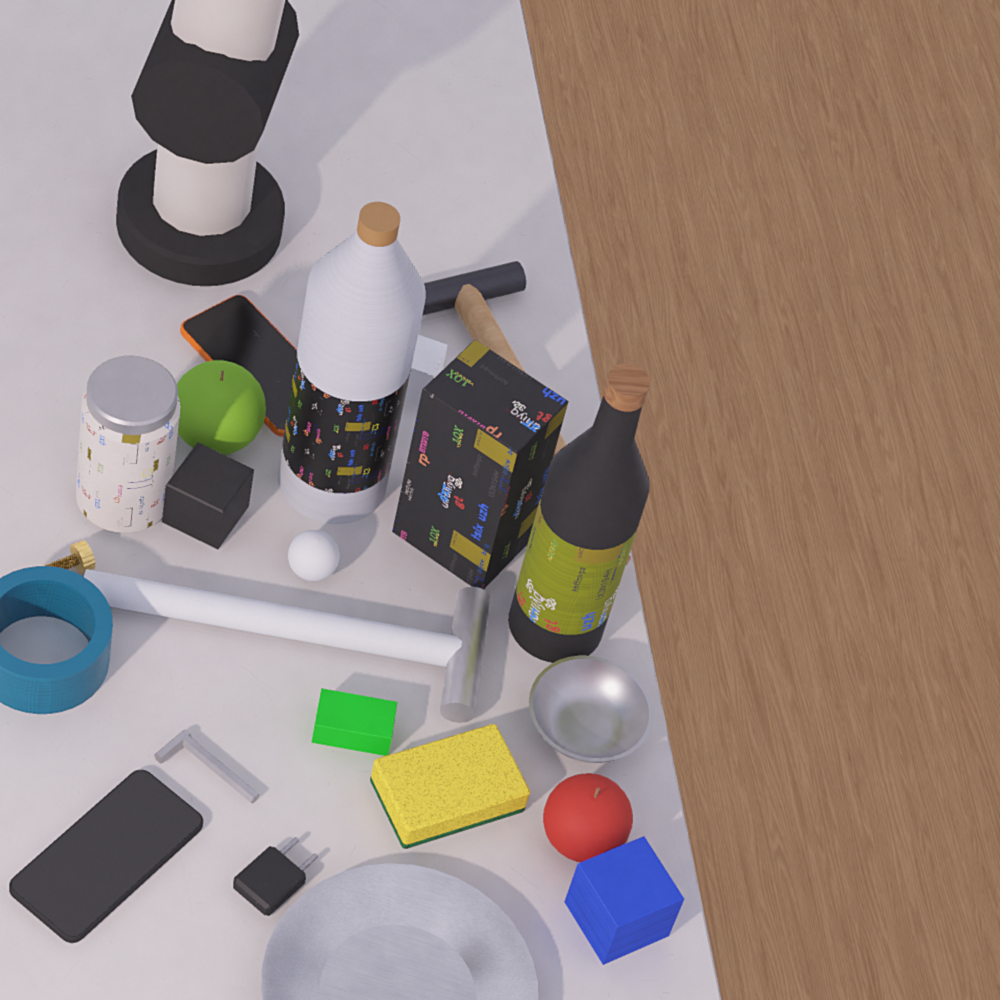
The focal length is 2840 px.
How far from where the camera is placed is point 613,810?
81.37 inches

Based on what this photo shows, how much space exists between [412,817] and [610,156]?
6.210 feet

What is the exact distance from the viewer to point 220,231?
2378 millimetres

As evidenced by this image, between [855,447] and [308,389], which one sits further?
[855,447]

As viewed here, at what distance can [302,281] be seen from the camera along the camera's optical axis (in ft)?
7.905

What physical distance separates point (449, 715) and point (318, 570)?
15.5cm

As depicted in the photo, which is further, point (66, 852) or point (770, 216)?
point (770, 216)

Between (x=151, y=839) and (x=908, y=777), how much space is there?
142.9 cm

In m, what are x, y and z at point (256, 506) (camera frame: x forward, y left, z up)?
(2.257, 0.194, -0.005)

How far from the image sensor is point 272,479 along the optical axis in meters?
2.276

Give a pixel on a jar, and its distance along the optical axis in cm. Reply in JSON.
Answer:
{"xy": [127, 443], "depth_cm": 212.6}

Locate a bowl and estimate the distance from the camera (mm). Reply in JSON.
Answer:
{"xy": [590, 709], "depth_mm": 2184}

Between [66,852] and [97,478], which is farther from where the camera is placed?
[97,478]

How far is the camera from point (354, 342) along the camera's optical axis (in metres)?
2.084

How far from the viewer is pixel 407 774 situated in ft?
6.866

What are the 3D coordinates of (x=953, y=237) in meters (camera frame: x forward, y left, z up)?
(3.828, -0.612, 0.354)

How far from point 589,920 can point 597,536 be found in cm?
27.9

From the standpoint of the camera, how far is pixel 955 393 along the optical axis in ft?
11.994

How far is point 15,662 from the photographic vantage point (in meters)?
2.075
